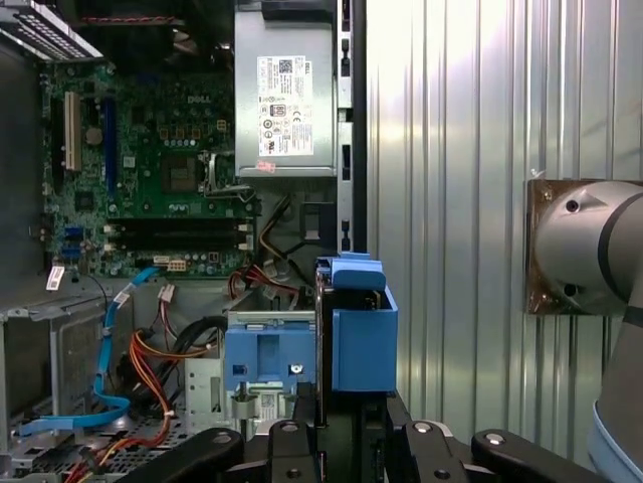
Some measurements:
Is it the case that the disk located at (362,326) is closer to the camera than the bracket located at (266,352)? yes
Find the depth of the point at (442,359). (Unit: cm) approximately 47.4 centimeters
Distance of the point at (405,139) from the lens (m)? approximately 0.466 meters
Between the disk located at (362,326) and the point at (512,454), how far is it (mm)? approximately 51 millimeters
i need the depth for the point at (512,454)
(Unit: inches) approximately 3.8 inches
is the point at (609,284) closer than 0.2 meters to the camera no
